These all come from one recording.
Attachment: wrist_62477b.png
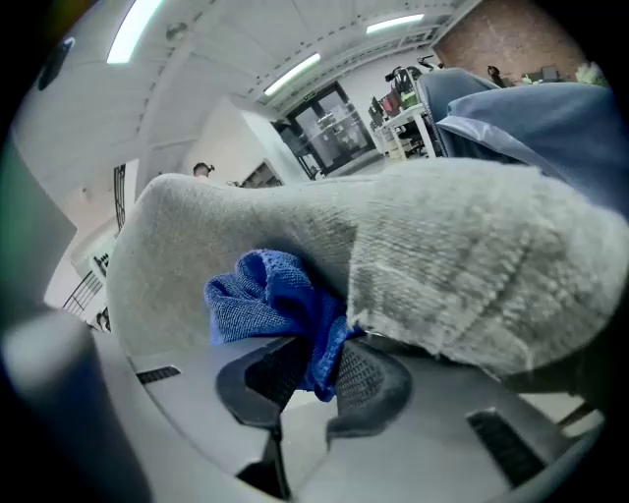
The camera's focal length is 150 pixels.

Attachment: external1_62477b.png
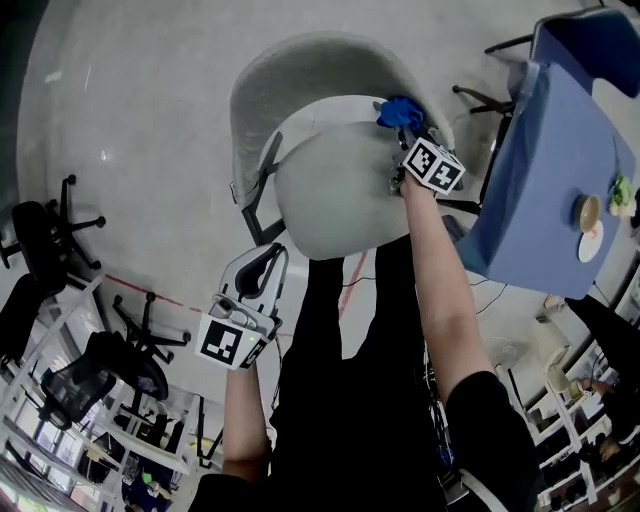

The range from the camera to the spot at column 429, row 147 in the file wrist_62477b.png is 1.06 m.
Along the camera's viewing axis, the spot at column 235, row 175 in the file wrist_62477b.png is 2.60 m out.
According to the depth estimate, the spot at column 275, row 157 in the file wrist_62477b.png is 2.42 m from the camera.
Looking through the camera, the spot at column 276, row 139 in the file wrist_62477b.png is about 2.66 m away.
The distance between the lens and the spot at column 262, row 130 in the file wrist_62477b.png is 2.31 m.
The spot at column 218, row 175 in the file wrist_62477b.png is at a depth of 2.64 m.
